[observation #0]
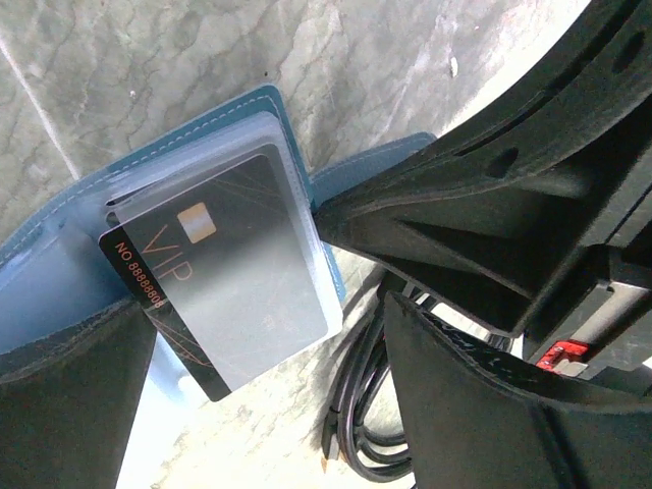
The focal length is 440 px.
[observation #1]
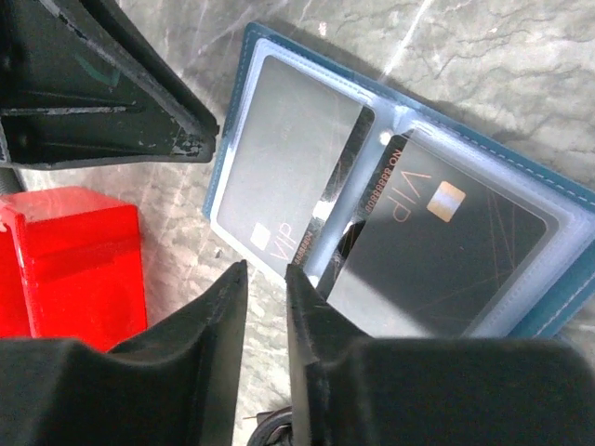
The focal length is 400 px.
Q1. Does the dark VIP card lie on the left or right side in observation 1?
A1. Right

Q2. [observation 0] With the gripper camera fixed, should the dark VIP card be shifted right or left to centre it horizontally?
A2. Right

